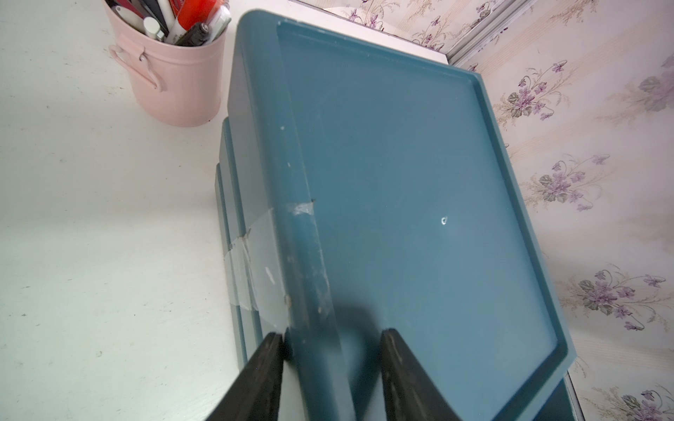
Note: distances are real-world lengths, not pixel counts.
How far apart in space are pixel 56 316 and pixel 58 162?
0.13 meters

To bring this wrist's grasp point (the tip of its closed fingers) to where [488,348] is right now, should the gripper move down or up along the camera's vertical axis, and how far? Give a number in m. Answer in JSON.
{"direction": "down", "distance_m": 0.021}

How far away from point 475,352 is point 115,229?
0.32m

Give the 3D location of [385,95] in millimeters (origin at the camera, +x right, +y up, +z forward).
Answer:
(32, 63, 141)

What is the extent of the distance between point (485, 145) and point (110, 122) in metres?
0.37

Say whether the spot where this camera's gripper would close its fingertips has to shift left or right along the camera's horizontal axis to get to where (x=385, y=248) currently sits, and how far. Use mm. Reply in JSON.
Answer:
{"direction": "right", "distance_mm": 25}

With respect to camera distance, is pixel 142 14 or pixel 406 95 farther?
pixel 142 14

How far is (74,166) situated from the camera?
233 millimetres

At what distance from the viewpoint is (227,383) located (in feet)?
0.81

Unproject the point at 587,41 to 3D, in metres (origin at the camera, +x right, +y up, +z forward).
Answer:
(0.540, 0.329, 0.498)

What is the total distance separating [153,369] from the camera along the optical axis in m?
0.22

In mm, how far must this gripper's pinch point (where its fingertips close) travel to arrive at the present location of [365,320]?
15

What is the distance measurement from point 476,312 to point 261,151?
0.14m

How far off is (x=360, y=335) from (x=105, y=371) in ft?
0.85

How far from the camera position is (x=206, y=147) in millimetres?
294

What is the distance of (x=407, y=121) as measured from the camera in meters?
0.14

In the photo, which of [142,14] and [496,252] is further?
[142,14]

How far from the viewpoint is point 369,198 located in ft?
0.38

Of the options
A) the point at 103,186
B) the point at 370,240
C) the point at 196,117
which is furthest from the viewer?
the point at 196,117

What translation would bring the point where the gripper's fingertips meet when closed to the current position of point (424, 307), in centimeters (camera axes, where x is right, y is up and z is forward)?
(4.4, 0.5, 1.8)

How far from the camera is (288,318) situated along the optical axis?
7.6cm

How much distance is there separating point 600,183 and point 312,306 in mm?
724

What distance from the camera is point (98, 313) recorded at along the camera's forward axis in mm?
216

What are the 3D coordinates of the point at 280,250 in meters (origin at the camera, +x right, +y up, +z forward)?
(-0.018, -0.014, 0.080)

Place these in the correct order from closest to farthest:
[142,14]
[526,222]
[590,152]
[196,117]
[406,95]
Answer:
[406,95] → [526,222] → [142,14] → [196,117] → [590,152]

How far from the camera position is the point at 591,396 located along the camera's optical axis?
54.7cm
